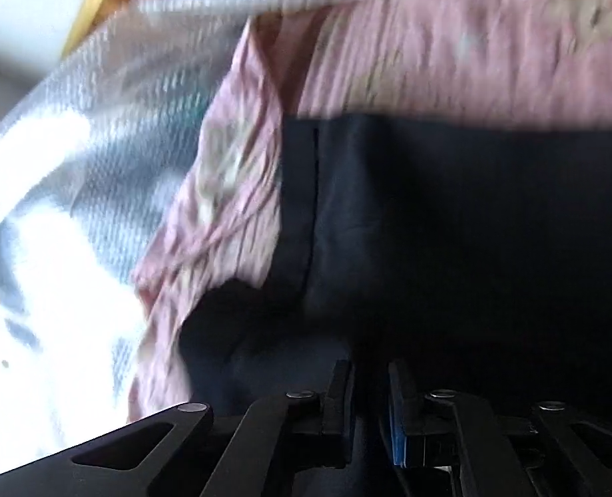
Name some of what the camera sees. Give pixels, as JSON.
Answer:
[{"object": "clear plastic cover", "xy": [96, 140]}]

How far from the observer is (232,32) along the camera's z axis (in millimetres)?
493

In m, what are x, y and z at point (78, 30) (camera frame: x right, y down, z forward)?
(-0.333, -0.307, 0.599)

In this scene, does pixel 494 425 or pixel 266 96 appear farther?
pixel 266 96

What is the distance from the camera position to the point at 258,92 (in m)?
0.451

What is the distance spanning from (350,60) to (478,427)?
1.216 feet

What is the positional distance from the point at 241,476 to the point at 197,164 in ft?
1.544

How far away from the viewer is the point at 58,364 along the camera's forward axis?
29.52 inches

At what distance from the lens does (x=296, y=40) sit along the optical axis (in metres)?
0.453

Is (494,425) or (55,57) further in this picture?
(55,57)

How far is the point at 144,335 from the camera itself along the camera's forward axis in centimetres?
58.7

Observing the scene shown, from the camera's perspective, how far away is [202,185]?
503 mm

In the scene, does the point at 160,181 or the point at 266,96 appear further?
the point at 160,181

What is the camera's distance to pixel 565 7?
0.225 m

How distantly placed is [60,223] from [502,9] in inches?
25.74

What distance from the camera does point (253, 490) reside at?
0.063m

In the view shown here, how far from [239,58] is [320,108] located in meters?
0.113

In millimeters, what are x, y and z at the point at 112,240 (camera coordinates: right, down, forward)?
(-282, -13, 678)
